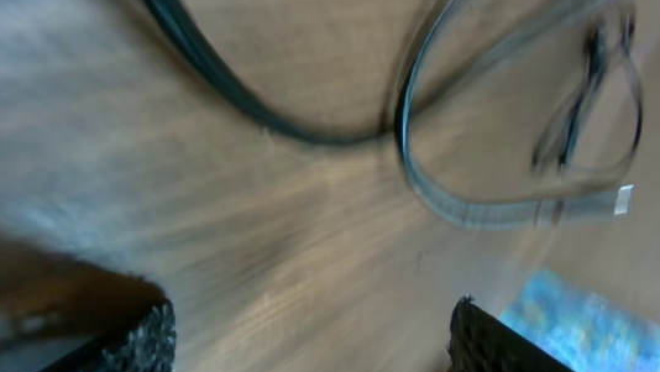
Q1. Can you see whether the surface at (381, 241) or the surface at (224, 202) is farther from the camera?
A1. surface at (381, 241)

Q2. How much farther from the camera is the surface at (452, 25) than the surface at (19, 350), in millimetres? Digits only.
A2. 64

Q3. How far do you reckon the surface at (452, 25) is from the surface at (381, 241), in millimetres? Digits only.
A3. 87

Q4. Please tell me whether the surface at (127, 250) or the surface at (567, 42) is farther from the camera.
A4. surface at (567, 42)

Q5. Looking at this photo, what's the depth of the surface at (512, 162), in millimetres? Digits only.
A5. 273

